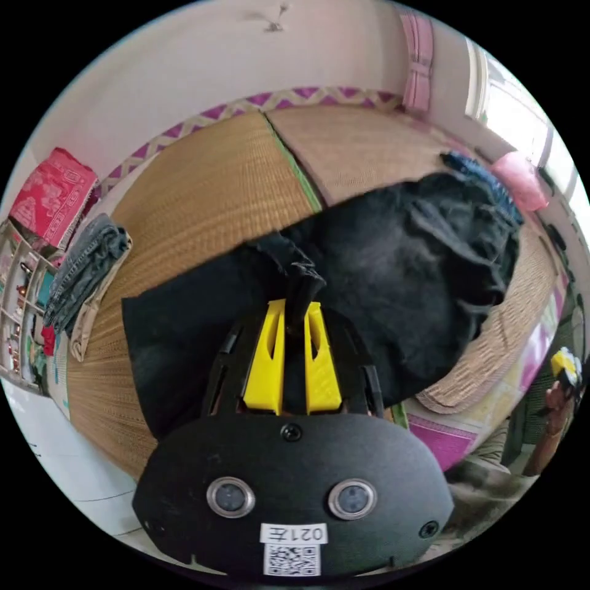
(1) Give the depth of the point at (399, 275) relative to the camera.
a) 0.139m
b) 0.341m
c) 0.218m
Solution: c
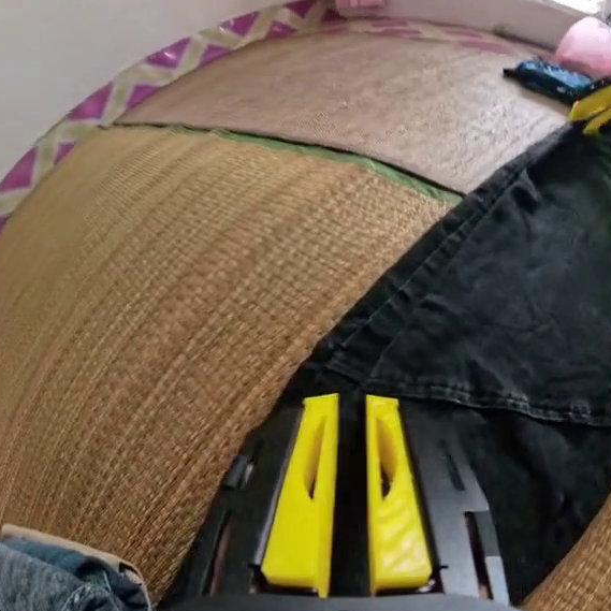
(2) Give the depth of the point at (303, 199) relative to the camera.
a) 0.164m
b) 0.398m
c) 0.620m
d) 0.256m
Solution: b
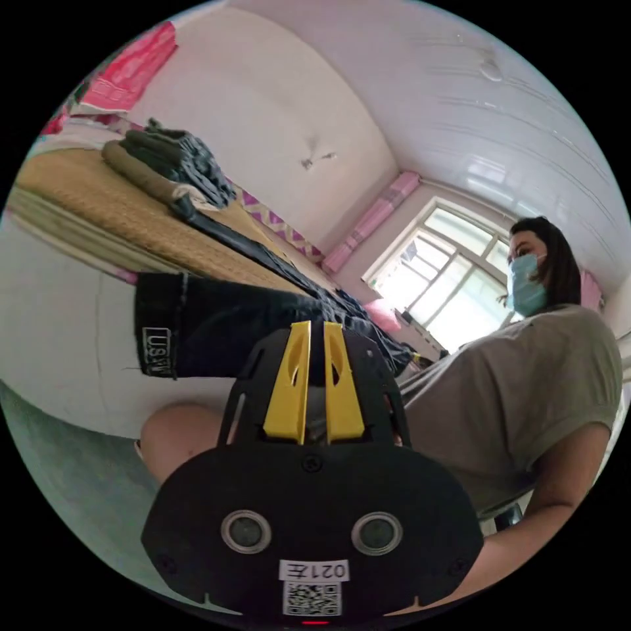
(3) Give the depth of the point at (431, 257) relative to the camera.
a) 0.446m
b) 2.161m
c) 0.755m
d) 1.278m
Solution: b
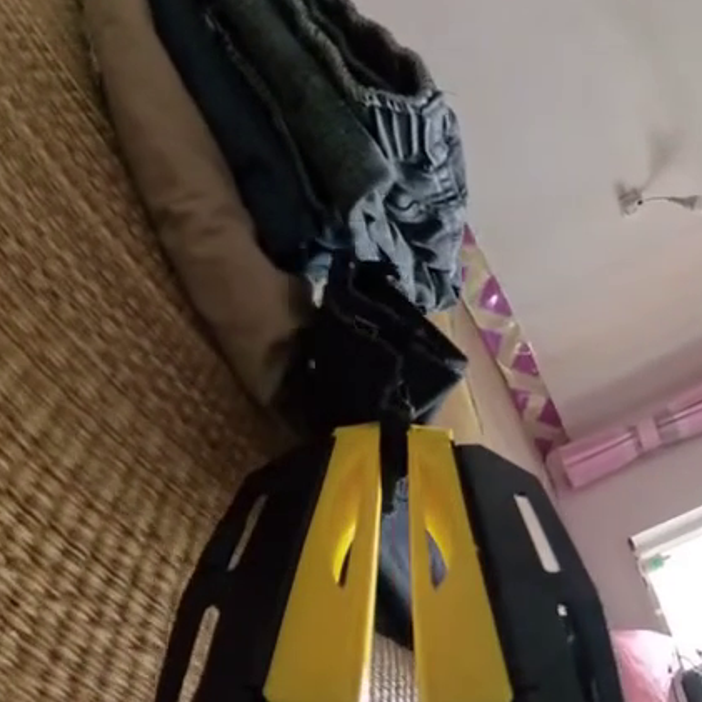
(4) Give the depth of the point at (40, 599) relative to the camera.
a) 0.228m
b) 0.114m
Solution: b
